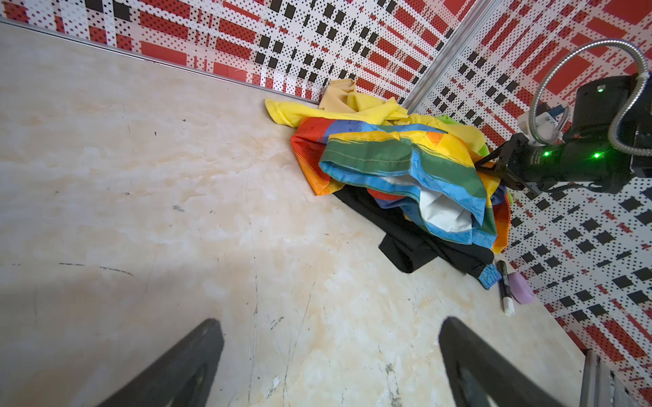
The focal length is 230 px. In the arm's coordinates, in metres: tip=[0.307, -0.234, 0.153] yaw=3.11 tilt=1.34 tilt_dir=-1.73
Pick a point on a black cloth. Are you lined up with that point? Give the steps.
Black cloth: at (408, 245)
Going straight down, the gripper lands at: (244, 401)
Error right in the picture ~ 0.215 m
Error up in the picture ~ 0.203 m
Picture right, in the arm's axes = (cos(yaw), sin(yaw)) = (cos(3.11), sin(3.11)) = (-1.000, 0.032)
Picture up, in the arm's axes = (-sin(yaw), cos(yaw)) = (-0.032, -1.000)
Move = error right * picture right + error up * picture up = 0.215 * (-1.000, 0.032) + 0.203 * (-0.032, -1.000) = (-0.221, -0.196) m
New position = tip + move = (0.307, -0.234) + (-0.221, -0.196) = (0.086, -0.430) m
Distance to move = sqrt((-0.221)**2 + (-0.196)**2) = 0.295 m
Lined up (within 0.02 m)? 0.295 >= 0.02, so no
